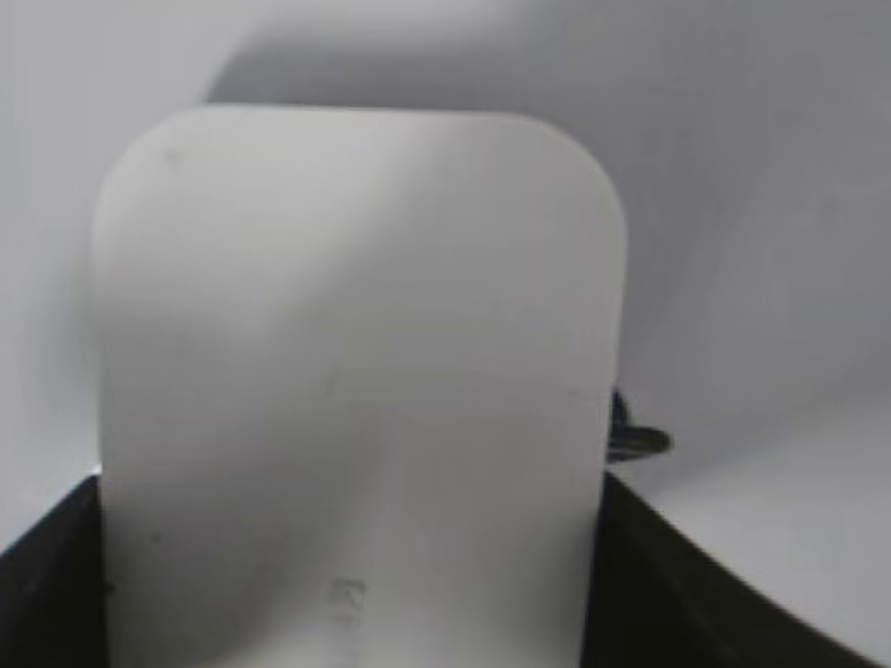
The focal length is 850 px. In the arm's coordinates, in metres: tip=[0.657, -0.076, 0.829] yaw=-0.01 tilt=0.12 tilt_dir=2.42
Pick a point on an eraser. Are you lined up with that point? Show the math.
Eraser: at (350, 395)
Where the gripper would land: (341, 524)
Error right in the picture ≈ 0.003 m
Error up in the picture ≈ 0.027 m
Picture right, in the arm's axes = (cos(yaw), sin(yaw)) = (cos(-0.01), sin(-0.01)) = (1.000, -0.010)
Picture up, in the arm's axes = (-sin(yaw), cos(yaw)) = (0.010, 1.000)
Move = error right × picture right + error up × picture up = 0.003 × (1.000, -0.010) + 0.027 × (0.010, 1.000) = (0.003, 0.027) m
Target = tip + move = (0.657, -0.076) + (0.003, 0.027) = (0.660, -0.049) m
Length of the move = √(0.003² + 0.027²) = 0.027 m
Lined up (within 0.02 m)? 0.027 ≥ 0.02, so no
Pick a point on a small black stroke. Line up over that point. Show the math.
Small black stroke: at (635, 433)
Where the gripper would land: (341, 524)
Error right in the picture ≈ 0.052 m
Error up in the picture ≈ -0.003 m
Picture right, in the arm's axes = (cos(yaw), sin(yaw)) = (cos(-0.01), sin(-0.01)) = (1.000, -0.010)
Picture up, in the arm's axes = (-sin(yaw), cos(yaw)) = (0.010, 1.000)
Move = error right × picture right + error up × picture up = 0.052 × (1.000, -0.010) + (-0.003) × (0.010, 1.000) = (0.052, -0.004) m
Target = tip + move = (0.657, -0.076) + (0.052, -0.004) = (0.709, -0.080) m
Length of the move = √(0.052² + (-0.004)²) = 0.052 m
Lined up already (within 0.02 m)? 0.052 ≥ 0.02, so no
